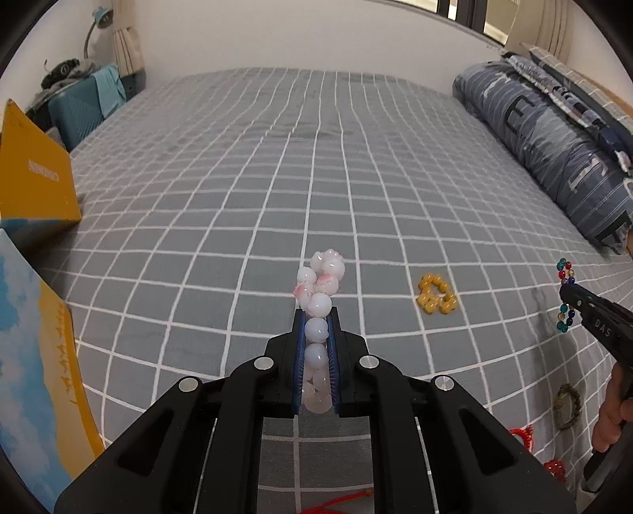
Check the photo: how much farther is the surface at (307,89) than the surface at (361,291) in inches? A rough figure will do.
18
What's the 3D distance the surface at (307,89) to the surface at (337,155) in inches? A rough figure will do.
19
how about the surface at (489,376), is it farther than 13 inches from the camera
True or false?
False
